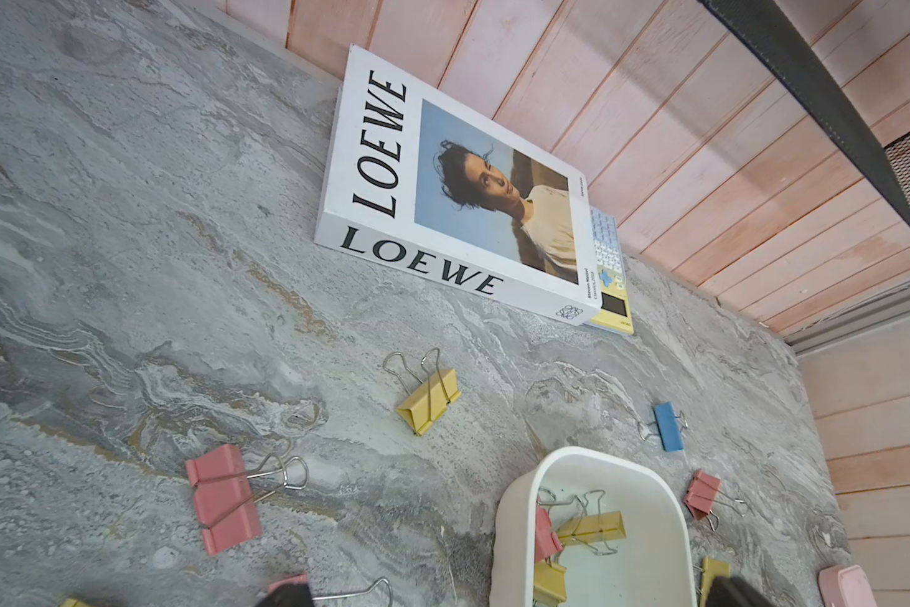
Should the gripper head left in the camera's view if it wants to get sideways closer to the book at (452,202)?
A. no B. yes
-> B.
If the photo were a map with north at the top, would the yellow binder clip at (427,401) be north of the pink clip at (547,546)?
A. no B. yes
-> B.
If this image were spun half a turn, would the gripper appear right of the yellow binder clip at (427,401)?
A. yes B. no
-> B.
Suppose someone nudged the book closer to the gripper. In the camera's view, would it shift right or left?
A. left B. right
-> B.
